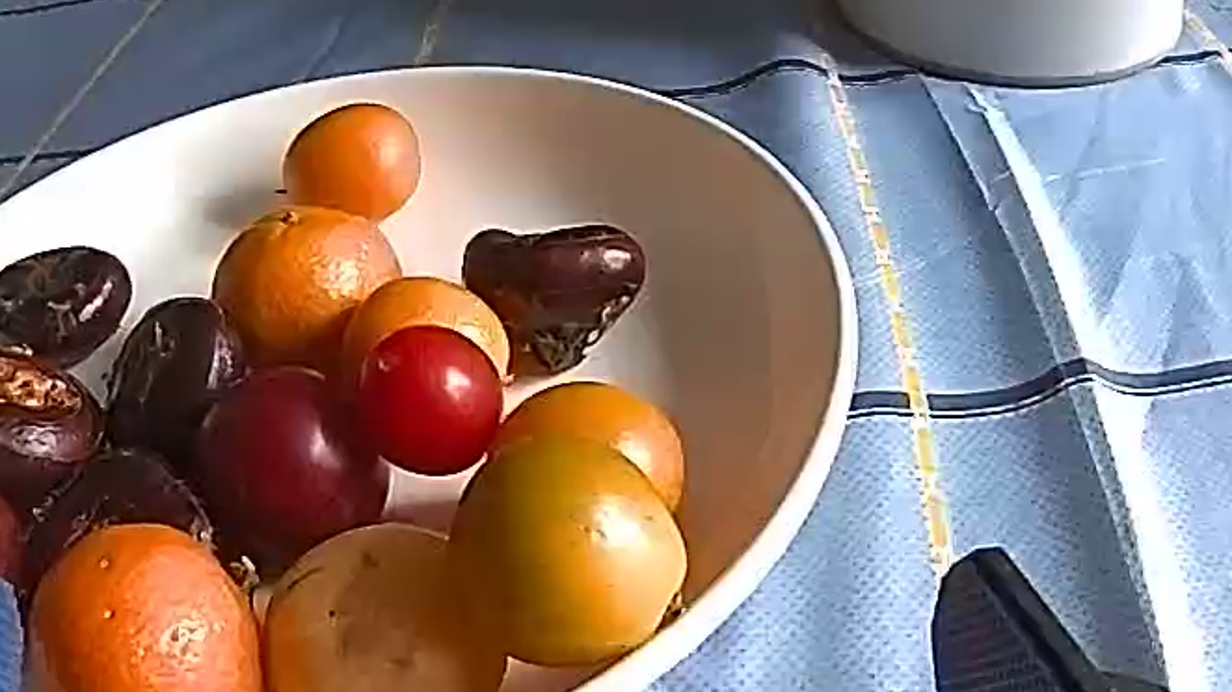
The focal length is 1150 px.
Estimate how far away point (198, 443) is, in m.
0.229
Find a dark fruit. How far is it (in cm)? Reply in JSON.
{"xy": [12, 423], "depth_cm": 23.3}
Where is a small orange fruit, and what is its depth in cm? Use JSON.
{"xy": [147, 650], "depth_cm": 17.1}
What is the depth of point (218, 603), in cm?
18.1
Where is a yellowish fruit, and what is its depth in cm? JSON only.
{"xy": [570, 557], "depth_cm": 16.7}
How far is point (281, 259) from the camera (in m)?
0.267
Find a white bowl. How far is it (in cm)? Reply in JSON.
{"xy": [736, 339], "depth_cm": 26.2}
